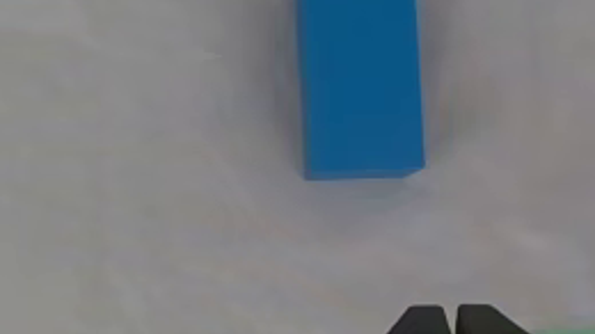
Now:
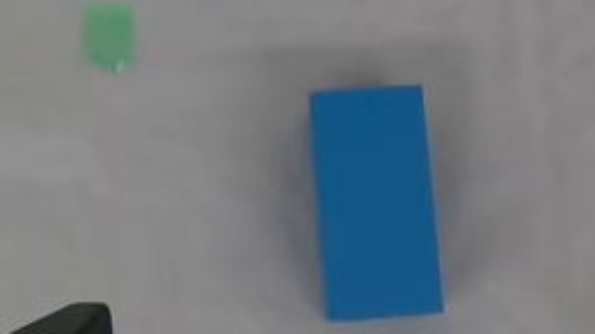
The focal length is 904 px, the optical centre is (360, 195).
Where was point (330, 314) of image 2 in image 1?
[309, 171]
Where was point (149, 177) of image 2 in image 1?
[133, 33]
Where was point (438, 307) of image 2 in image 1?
[419, 164]
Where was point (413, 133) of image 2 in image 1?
out of view
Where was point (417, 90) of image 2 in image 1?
out of view
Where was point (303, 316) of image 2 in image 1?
[282, 176]
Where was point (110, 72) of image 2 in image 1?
out of view
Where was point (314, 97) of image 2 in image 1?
out of view
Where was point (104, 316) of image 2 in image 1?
on the gripper
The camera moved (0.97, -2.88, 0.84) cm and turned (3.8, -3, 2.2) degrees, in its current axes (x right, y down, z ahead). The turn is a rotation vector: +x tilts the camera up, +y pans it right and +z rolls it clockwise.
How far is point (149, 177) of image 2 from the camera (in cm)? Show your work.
In image 1: (133, 33)
Lens distortion: small
Without the rotation = (133, 33) rotated by (-3.8, 3, -2.2) degrees = (180, 103)
Parallax in y = 103 − 177 = -74 px
Pixels from centre = 103 − 195 = -92 px
Depth = (focal length × move down − pixels from centre × move ahead) ÷ parallax = (904 × (-2.88) − (-92) × 0.84) ÷ (-74) = (-2603.52 − (-77.28)) ÷ (-74) = -2526.24 ÷ (-74) = 34.1 cm
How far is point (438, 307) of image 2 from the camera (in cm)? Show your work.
In image 1: (419, 164)
Lens distortion: small
Without the rotation = (419, 164) rotated by (-3.8, 3, -2.2) degrees = (467, 221)
Parallax in y = 221 − 307 = -86 px
Pixels from centre = 221 − 195 = 26 px
Depth = (focal length × move down − pixels from centre × move ahead) ÷ parallax = (904 × (-2.88) − 26 × 0.84) ÷ (-86) = (-2603.52 − 21.84) ÷ (-86) = -2625.36 ÷ (-86) = 30.5 cm
